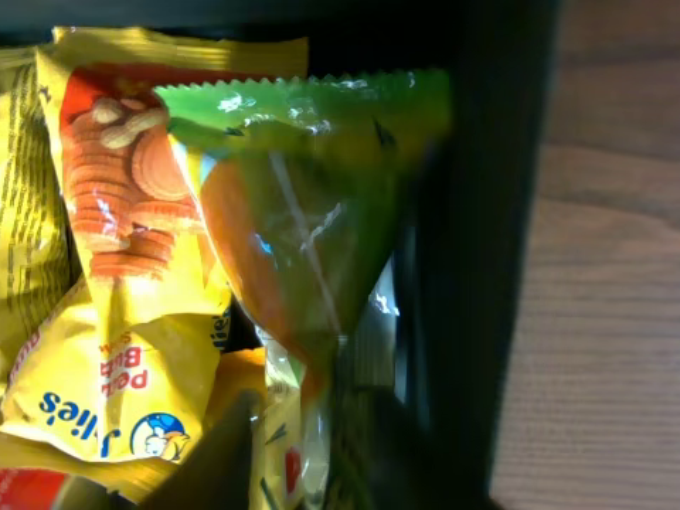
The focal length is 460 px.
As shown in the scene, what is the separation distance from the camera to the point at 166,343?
0.342 feet

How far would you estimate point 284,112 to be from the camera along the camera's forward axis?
0.084 meters

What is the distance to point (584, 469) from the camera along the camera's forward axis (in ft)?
0.533

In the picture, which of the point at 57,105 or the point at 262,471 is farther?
the point at 57,105

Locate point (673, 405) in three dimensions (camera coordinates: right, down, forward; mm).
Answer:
(106, 48, 153)

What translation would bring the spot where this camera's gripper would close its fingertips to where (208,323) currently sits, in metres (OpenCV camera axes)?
(-0.026, -0.018, 0.017)

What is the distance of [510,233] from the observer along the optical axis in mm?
136

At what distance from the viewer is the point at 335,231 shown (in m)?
0.082

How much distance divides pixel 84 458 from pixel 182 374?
2.9 centimetres

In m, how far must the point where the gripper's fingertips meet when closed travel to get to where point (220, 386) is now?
0.031

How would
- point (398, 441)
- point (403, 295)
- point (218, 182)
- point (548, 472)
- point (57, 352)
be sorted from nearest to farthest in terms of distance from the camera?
1. point (398, 441)
2. point (218, 182)
3. point (57, 352)
4. point (403, 295)
5. point (548, 472)

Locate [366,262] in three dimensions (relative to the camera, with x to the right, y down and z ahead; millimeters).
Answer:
(5, 1, 85)

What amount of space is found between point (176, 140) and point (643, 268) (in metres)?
0.133

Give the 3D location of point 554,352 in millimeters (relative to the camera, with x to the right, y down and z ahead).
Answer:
(67, 30, 149)

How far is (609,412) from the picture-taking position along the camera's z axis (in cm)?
15.5

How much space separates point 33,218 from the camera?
11.5cm

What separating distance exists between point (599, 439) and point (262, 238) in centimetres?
14.2

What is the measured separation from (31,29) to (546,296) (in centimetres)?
15.7

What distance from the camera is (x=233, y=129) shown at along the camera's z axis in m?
0.084

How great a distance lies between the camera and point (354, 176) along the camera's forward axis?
0.084m

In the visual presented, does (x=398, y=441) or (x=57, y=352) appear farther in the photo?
(x=57, y=352)

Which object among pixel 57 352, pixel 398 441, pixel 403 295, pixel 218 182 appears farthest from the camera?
pixel 403 295

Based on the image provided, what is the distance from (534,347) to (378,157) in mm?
95

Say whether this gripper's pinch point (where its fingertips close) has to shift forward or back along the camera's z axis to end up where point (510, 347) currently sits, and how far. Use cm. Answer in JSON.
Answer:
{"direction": "forward", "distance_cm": 5.4}

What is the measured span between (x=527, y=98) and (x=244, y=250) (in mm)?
89

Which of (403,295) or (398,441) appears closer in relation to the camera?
(398,441)

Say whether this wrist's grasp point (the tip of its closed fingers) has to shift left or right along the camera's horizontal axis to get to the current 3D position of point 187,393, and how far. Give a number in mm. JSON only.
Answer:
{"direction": "left", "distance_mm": 29}
